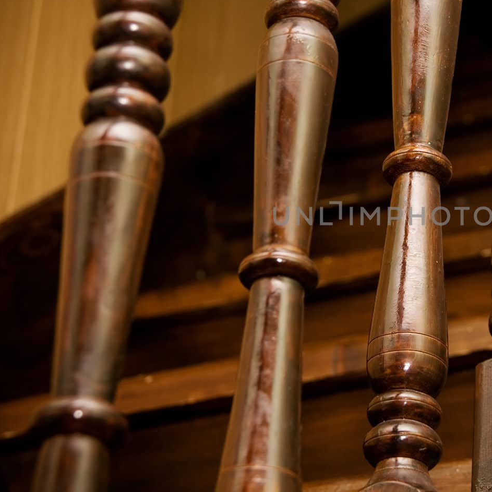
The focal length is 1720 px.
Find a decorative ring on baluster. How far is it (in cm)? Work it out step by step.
Location: (81, 420)
Endpoints: (35, 415), (127, 424)
Apparent span = √((127 - 35)² + (424 - 415)²) = 92 px
Real span ≈ 5.3 cm
Depth = focal length · real span / apparent span = 1720 · 5.3 / 92 = 99.1 cm
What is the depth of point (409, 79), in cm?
120.2
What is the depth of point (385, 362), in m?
1.124
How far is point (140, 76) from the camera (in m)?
1.067
